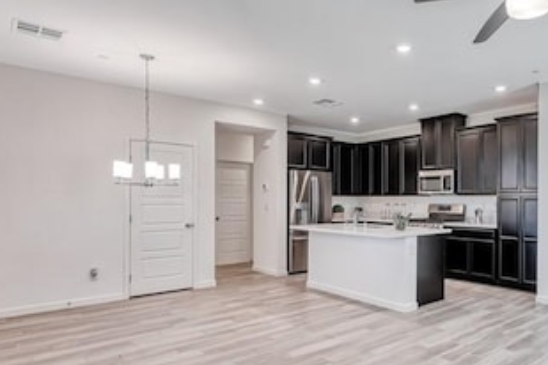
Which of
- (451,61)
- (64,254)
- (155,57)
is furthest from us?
(64,254)

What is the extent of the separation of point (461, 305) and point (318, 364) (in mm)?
2371

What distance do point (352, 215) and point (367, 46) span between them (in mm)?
5151

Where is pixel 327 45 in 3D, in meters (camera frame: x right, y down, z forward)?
(0.56, -1.28, 4.02)

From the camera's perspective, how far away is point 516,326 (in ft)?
12.0

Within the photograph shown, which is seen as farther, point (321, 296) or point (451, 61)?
point (321, 296)

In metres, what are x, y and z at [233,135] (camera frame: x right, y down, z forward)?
(-0.63, -0.89, 8.85)

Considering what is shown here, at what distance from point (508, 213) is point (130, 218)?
5.23m

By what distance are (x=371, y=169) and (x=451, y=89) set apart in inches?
128

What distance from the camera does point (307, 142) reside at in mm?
7893

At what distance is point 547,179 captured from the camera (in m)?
4.40

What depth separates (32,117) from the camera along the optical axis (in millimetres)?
5732

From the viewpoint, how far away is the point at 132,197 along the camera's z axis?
6.20 metres

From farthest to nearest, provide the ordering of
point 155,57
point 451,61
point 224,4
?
point 155,57 → point 451,61 → point 224,4

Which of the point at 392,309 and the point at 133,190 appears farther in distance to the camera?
the point at 133,190

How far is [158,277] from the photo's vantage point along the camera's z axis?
6321mm

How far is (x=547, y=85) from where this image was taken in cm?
443

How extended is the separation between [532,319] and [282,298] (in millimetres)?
3130

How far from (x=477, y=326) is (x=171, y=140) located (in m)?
4.72

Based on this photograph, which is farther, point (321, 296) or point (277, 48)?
point (321, 296)

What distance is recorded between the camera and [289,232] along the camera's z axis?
7481 millimetres

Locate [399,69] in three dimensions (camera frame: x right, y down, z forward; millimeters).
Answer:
(1435, -1248, 4510)

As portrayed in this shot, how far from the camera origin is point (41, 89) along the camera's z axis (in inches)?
228
